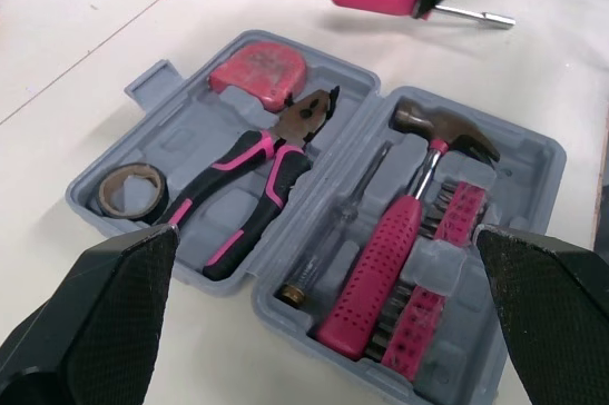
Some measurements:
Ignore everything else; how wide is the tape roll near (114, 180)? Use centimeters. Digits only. 4.3
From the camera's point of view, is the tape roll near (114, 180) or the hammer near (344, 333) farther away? tape roll
